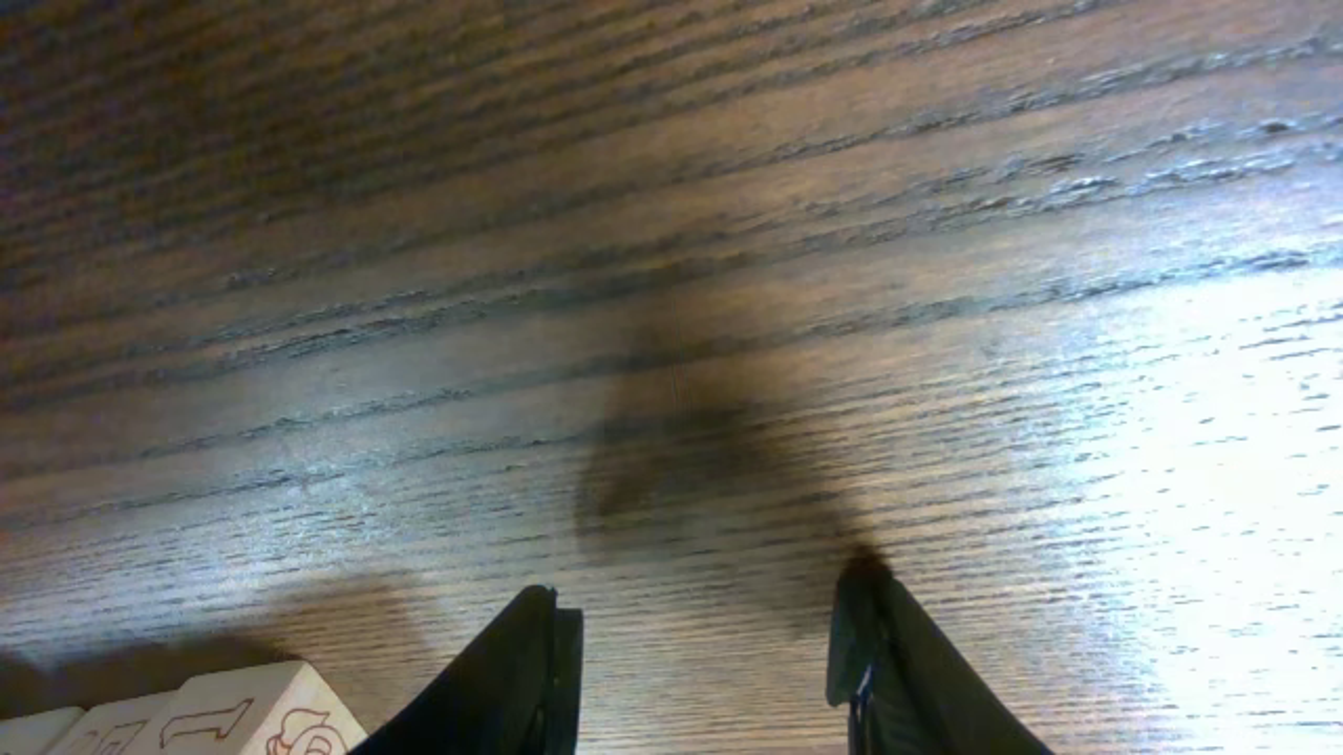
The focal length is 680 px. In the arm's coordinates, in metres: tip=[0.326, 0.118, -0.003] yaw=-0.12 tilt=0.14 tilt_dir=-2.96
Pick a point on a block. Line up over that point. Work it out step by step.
Block: at (248, 712)
Going straight down, the gripper lands at: (671, 585)
Error right in the picture ~ -0.071 m
Error up in the picture ~ -0.030 m
Picture right, in the arm's axes = (cos(yaw), sin(yaw)) = (cos(-0.12), sin(-0.12)) = (0.993, -0.120)
Picture up, in the arm's axes = (-sin(yaw), cos(yaw)) = (0.120, 0.993)
Move = error right * picture right + error up * picture up = -0.071 * (0.993, -0.120) + (-0.030) * (0.120, 0.993) = (-0.074, -0.021) m
Goal = tip + move = (0.326, 0.118) + (-0.074, -0.021) = (0.252, 0.097) m
Distance to move = sqrt((-0.074)**2 + (-0.021)**2) = 0.077 m
Lined up to begin with (within 0.02 m)? 0.077 >= 0.02, so no
